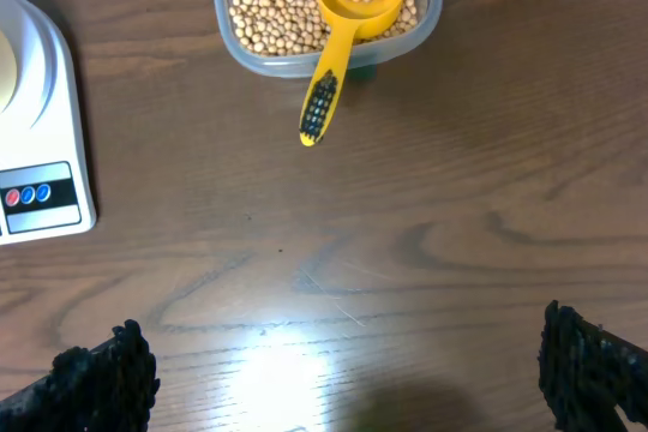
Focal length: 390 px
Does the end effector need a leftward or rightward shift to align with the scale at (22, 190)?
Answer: left
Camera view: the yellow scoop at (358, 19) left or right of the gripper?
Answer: right
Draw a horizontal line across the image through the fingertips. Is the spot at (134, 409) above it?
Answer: no
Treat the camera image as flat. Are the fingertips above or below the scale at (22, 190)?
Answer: below
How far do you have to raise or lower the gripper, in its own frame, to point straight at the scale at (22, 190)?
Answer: 0.047 meters down
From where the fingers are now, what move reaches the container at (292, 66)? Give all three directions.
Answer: 0.031 meters left, 0.052 meters up, 0.218 meters forward
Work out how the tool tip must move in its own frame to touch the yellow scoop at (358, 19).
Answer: 0.015 meters right, 0.082 meters up, 0.226 meters forward
